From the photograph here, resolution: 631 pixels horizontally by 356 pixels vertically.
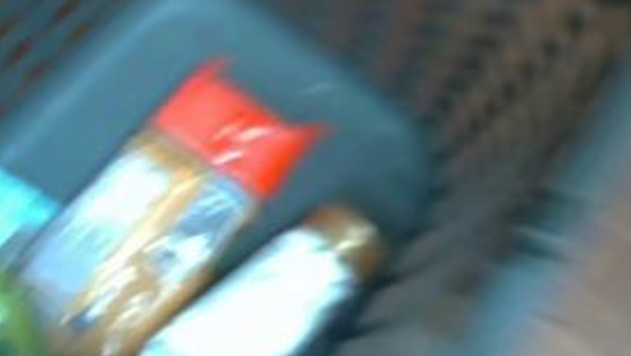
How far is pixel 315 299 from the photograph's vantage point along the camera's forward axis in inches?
16.52

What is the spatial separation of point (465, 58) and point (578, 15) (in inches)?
3.92

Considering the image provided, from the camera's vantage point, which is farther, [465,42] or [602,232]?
[602,232]

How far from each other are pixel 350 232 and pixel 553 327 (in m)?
0.169

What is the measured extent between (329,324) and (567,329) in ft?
0.571

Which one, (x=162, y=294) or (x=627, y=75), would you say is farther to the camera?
(x=162, y=294)

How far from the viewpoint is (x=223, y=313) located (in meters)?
0.410

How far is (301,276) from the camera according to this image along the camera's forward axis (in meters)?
0.419

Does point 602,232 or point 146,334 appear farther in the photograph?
point 602,232

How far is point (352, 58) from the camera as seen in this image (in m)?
0.492

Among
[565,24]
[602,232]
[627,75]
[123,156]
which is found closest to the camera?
[627,75]

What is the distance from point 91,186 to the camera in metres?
0.443

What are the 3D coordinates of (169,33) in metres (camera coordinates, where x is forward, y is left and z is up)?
(0.508, 0.089, 0.092)

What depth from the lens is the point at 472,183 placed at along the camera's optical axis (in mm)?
420

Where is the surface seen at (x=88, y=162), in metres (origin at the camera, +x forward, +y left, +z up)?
(0.474, 0.129, 0.009)

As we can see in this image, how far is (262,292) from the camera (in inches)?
16.33

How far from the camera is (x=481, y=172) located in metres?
0.408

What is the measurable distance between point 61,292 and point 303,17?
21.6 centimetres

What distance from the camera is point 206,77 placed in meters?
0.476

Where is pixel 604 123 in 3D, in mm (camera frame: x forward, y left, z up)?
(230, -93, 18)

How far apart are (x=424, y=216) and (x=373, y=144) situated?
0.196ft

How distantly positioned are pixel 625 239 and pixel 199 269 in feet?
0.984

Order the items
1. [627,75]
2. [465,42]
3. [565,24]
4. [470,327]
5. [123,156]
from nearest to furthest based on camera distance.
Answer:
[470,327] → [627,75] → [565,24] → [465,42] → [123,156]
